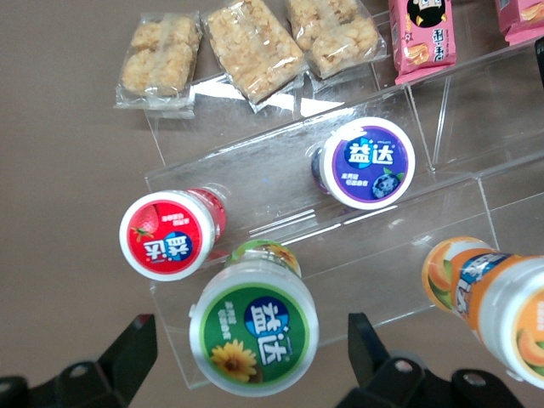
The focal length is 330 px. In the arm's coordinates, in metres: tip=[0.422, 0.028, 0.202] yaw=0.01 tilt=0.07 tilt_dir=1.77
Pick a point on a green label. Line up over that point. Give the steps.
Green label: pixel (253, 331)
Spot straight below the gripper: (255, 317)
Gap right in the image ≈ 0.002 m
Gap up in the image ≈ 0.003 m
Image right, in the arm's axes = (cos(yaw), sin(yaw)) = (cos(0.01), sin(0.01)) = (1.000, 0.010)
Image up, in the arm's axes = (-sin(yaw), cos(yaw)) = (-0.010, 1.000)
Move = gap right × image right + gap up × image up = 0.002 × (1.000, 0.010) + 0.003 × (-0.010, 1.000) = (0.002, 0.003) m
Target = tip + move = (0.422, 0.028) + (0.002, 0.003) = (0.424, 0.031) m
Distance to move = √(0.002² + 0.003²) = 0.004 m
Lined up before the move (within 0.02 m)? 0.004 < 0.02, so yes
